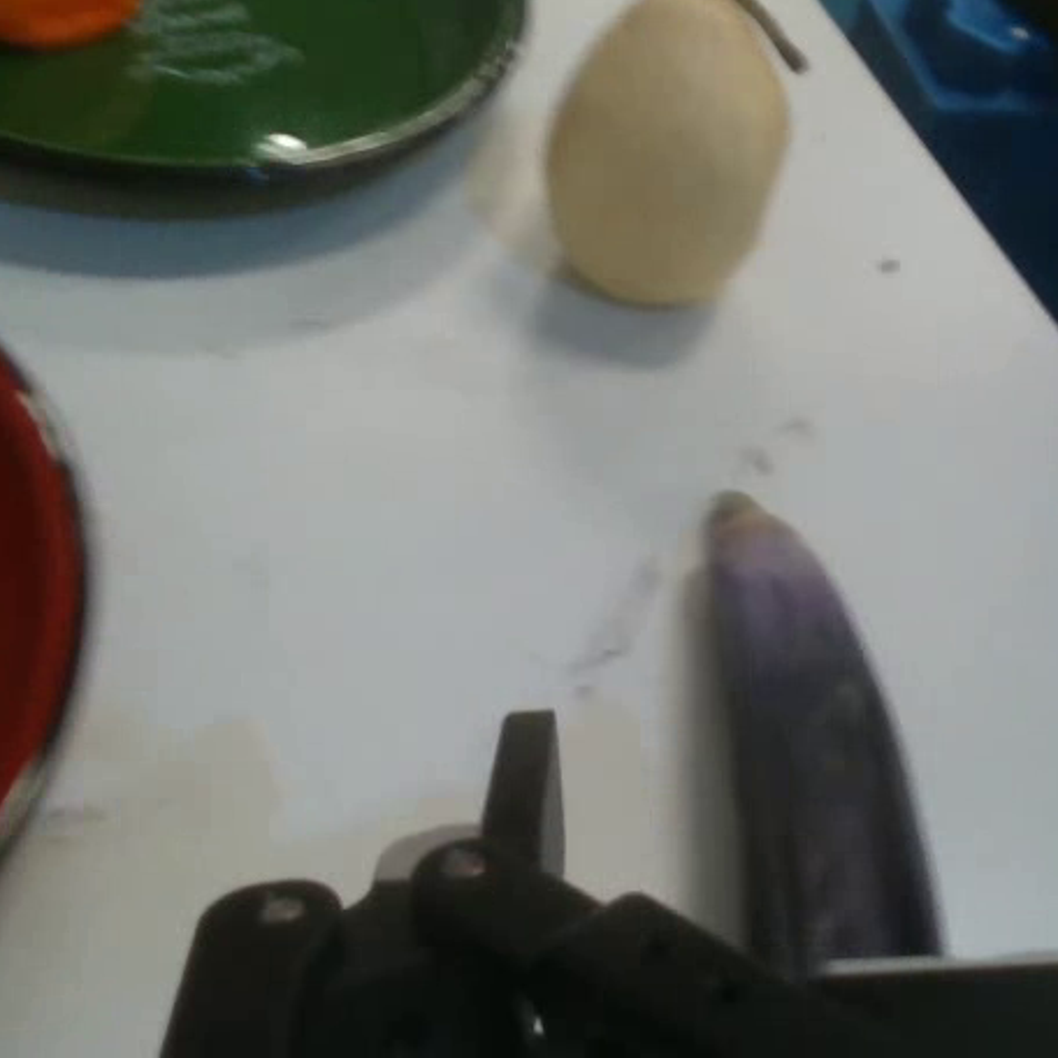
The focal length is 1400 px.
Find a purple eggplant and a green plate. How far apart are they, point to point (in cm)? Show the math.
Purple eggplant: pixel (838, 885), depth ≈ 28.3 cm
Green plate: pixel (270, 59), depth ≈ 45.9 cm
Gap in the image plane ≈ 27.0 cm
Depth gap = 45.9 - 28.3 = 17.6 cm
Straight-line distance = √(gap in the image plane² + depth gap²) = √(27.0² + 17.6²) = 32.2 cm
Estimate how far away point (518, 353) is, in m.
0.401
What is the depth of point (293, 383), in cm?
37.7
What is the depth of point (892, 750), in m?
0.303
